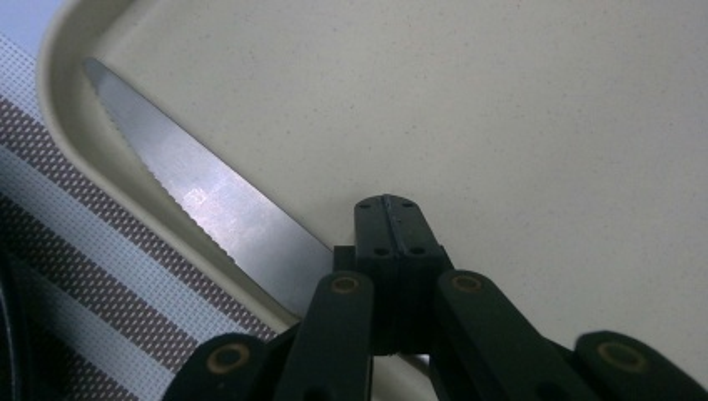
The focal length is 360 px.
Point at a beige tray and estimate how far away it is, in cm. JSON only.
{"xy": [510, 112], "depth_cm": 12.9}
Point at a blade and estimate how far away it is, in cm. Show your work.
Position in the image: (276, 251)
Opposite edges: (180, 204), (217, 159)
Apparent size = sqrt((217 - 180)**2 + (204 - 159)**2) = 58 px
Actual size ~ 1.8 cm
Depth = focal length * actual size / apparent size = 360 * 1.8 / 58 = 11.2 cm
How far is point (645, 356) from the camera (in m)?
0.06
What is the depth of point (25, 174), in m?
0.11
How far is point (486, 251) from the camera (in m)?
0.12
